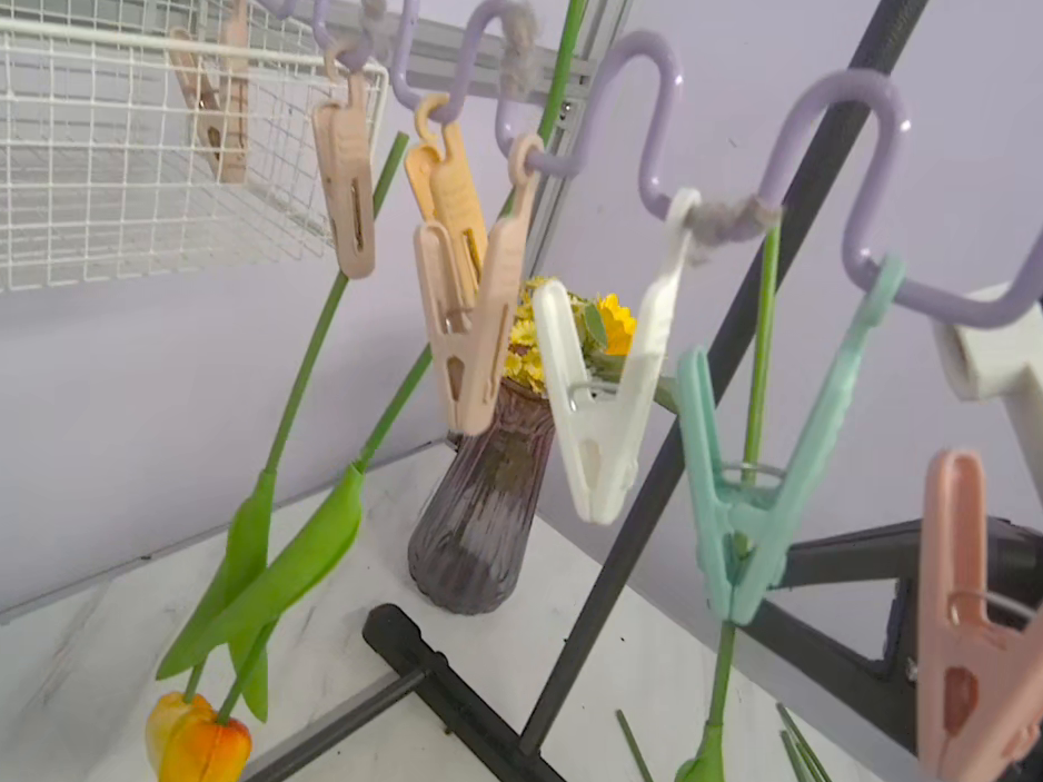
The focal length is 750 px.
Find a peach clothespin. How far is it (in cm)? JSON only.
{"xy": [472, 293], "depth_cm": 21.0}
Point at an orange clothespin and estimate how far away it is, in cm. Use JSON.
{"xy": [997, 673], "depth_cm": 14.5}
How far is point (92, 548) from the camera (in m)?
0.587
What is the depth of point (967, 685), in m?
0.155
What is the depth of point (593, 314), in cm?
52.2
